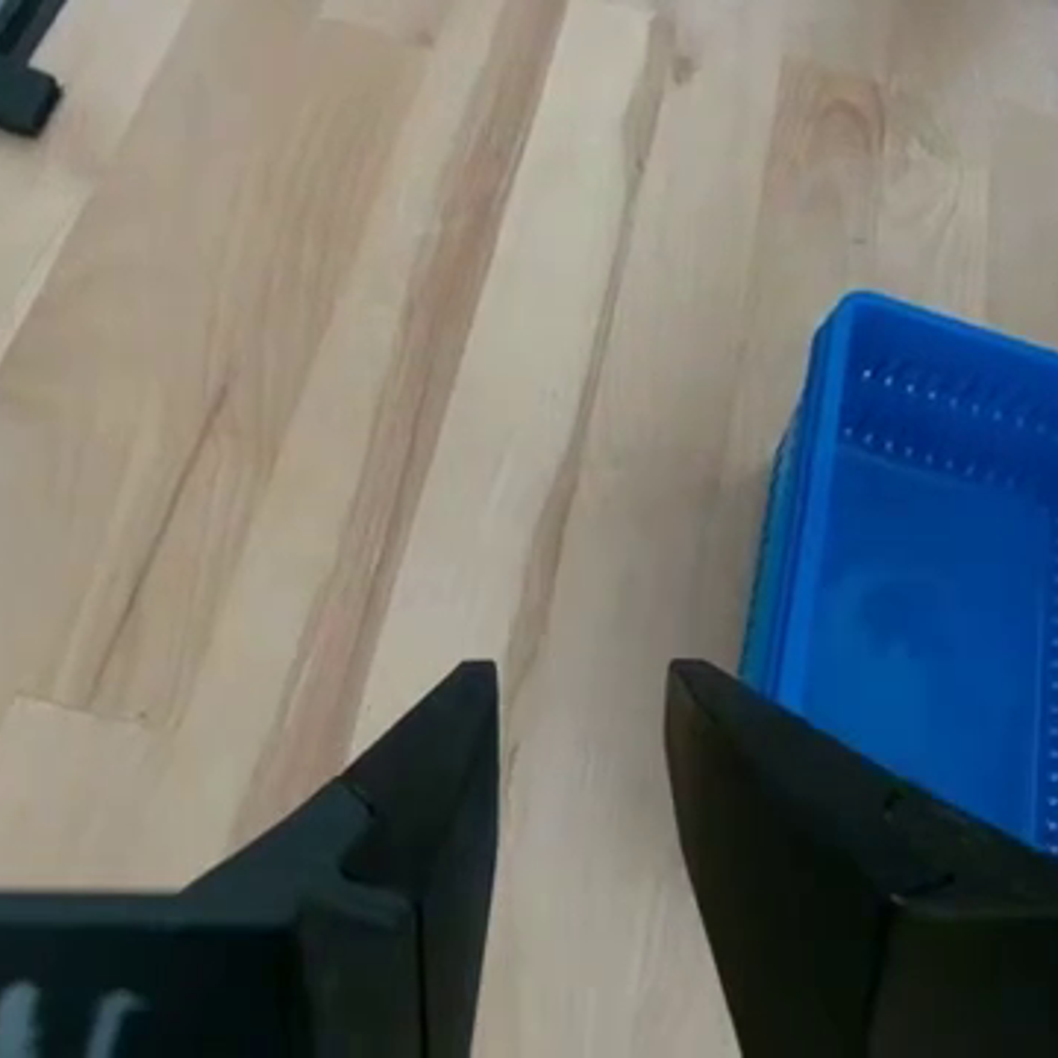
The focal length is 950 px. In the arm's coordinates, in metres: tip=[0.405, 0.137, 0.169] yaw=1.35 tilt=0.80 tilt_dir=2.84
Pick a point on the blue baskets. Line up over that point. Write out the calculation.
Blue baskets: at (1018, 615)
Where the gripper would land: (479, 857)
Offset right in the image ≈ 0.172 m
Offset up in the image ≈ 0.075 m
Image right, in the arm's axes = (cos(yaw), sin(yaw)) = (cos(1.35), sin(1.35)) = (0.219, 0.976)
Image up, in the arm's axes = (-sin(yaw), cos(yaw)) = (-0.976, 0.219)
Move = offset right × image right + offset up × image up = 0.172 × (0.219, 0.976) + 0.075 × (-0.976, 0.219) = (-0.036, 0.184) m
New position = tip + move = (0.405, 0.137) + (-0.036, 0.184) = (0.369, 0.321) m
Distance to move = √((-0.036)² + 0.184²) = 0.187 m
Lined up to begin with (within 0.02 m)? 0.187 ≥ 0.02, so no
